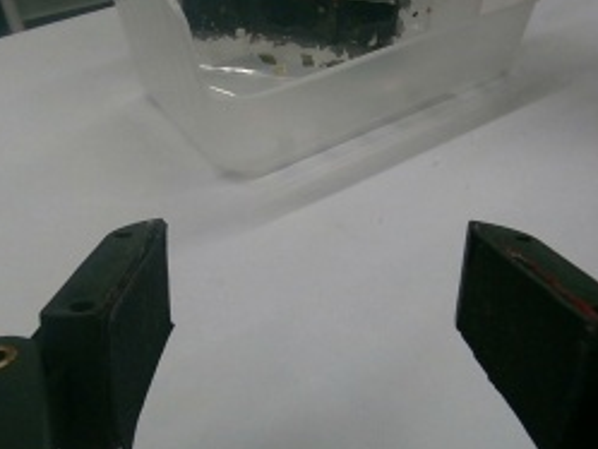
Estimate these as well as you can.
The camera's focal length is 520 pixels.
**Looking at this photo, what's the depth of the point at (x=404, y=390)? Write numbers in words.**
Nineteen centimetres.

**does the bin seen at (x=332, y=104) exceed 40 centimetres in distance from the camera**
No.

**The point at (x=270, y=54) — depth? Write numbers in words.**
Thirty-four centimetres.

